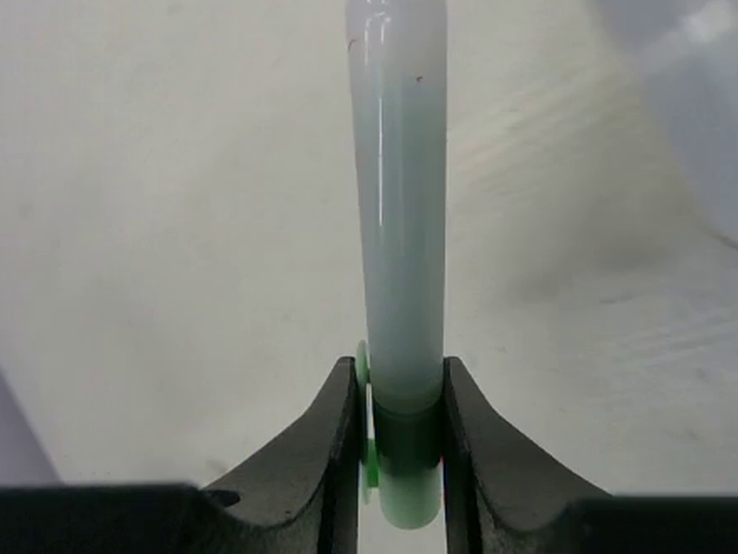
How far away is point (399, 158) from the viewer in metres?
0.097

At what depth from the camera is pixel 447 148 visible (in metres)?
0.202

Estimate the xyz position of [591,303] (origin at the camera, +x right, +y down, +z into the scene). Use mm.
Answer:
(64, 8, 186)

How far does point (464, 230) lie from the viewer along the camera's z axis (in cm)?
20.9

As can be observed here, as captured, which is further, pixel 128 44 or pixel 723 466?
pixel 128 44

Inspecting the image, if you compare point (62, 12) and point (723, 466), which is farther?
point (62, 12)

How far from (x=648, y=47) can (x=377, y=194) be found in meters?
0.091

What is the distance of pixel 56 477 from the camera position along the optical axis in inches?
29.28

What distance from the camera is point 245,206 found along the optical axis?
287mm

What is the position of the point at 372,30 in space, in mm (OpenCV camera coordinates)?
(1, -33, 89)

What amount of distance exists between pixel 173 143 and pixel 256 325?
9.3 cm

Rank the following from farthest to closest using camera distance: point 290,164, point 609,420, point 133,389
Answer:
point 133,389 > point 290,164 > point 609,420

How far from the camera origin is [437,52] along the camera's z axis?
3.64 inches

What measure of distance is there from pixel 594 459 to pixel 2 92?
409mm

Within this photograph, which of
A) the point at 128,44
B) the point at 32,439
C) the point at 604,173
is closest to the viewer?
the point at 604,173

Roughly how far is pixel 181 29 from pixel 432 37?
213 mm

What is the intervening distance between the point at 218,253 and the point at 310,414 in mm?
217

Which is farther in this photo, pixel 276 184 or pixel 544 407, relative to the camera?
pixel 276 184

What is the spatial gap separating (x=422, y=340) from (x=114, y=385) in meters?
0.415

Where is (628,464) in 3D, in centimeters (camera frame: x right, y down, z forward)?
(8.0, 5.8, 19.7)

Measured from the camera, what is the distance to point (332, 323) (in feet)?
0.903

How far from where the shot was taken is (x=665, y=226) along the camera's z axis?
0.163 meters

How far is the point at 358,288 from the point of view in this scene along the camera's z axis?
0.255 metres
